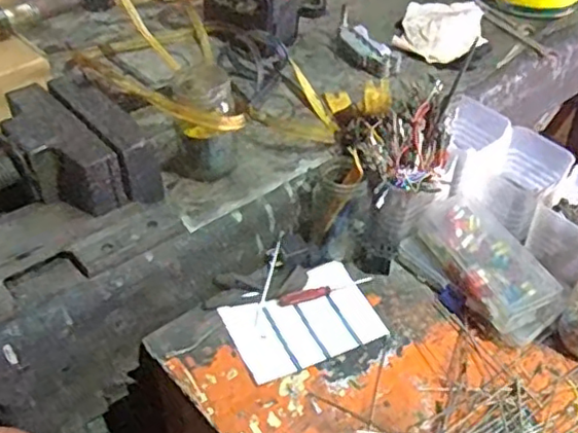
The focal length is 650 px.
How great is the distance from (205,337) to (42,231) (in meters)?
0.175

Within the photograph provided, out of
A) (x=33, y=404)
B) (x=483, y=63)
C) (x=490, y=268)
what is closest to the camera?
(x=33, y=404)

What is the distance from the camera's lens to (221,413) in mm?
575

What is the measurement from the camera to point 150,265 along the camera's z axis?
2.025 ft

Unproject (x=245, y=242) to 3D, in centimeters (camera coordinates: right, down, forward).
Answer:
(-4.3, 2.7, 67.5)

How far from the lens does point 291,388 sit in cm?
59.3

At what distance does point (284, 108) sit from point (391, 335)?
1.020 ft

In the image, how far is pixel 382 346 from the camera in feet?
2.054

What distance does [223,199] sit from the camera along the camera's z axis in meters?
0.677

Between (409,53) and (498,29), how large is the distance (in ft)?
0.547

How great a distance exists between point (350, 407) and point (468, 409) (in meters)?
0.106

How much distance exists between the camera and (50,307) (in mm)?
574

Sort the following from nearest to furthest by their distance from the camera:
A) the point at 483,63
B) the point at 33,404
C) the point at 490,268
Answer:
the point at 33,404 → the point at 490,268 → the point at 483,63

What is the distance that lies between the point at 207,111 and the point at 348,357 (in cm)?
27.2

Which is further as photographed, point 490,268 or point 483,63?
point 483,63

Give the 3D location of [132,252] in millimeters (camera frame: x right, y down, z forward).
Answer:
(-140, 33, 609)

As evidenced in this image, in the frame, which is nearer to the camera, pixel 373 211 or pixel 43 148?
pixel 43 148

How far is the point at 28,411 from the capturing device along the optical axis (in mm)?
580

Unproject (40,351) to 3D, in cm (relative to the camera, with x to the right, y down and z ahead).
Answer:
(-20.6, 11.3, 57.0)

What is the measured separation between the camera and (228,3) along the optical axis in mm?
875

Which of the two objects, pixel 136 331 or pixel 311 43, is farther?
pixel 311 43

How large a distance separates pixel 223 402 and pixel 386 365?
154 mm

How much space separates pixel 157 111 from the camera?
779 mm
